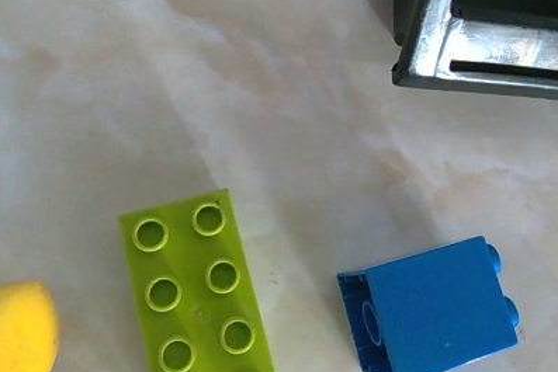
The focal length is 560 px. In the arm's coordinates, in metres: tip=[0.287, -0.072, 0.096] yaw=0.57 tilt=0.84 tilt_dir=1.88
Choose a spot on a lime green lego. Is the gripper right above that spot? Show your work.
Lime green lego: at (200, 317)
Going straight down, the gripper lands at: (266, 313)
Error right in the picture ≈ -0.018 m
Error up in the picture ≈ -0.002 m
Picture right, in the arm's axes = (cos(yaw), sin(yaw)) = (cos(0.57), sin(0.57)) = (0.842, 0.540)
Picture up, in the arm's axes = (-sin(yaw), cos(yaw)) = (-0.540, 0.842)
Move = error right × picture right + error up × picture up = -0.018 × (0.842, 0.540) + (-0.002) × (-0.540, 0.842) = (-0.014, -0.011) m
New position = tip + move = (0.287, -0.072) + (-0.014, -0.011) = (0.273, -0.083) m
Distance to move = √((-0.014)² + (-0.011)²) = 0.018 m
Lined up (within 0.02 m)? 0.018 < 0.02, so yes
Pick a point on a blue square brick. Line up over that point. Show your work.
Blue square brick: at (427, 312)
Going straight down, the gripper lands at: (266, 313)
Error right in the picture ≈ 0.043 m
Error up in the picture ≈ 0.001 m
Picture right, in the arm's axes = (cos(yaw), sin(yaw)) = (cos(0.57), sin(0.57)) = (0.842, 0.540)
Picture up, in the arm's axes = (-sin(yaw), cos(yaw)) = (-0.540, 0.842)
Move = error right × picture right + error up × picture up = 0.043 × (0.842, 0.540) + 0.001 × (-0.540, 0.842) = (0.036, 0.024) m
New position = tip + move = (0.287, -0.072) + (0.036, 0.024) = (0.323, -0.048) m
Distance to move = √(0.036² + 0.024²) = 0.043 m
Lined up to begin with (within 0.02 m)? 0.043 ≥ 0.02, so no
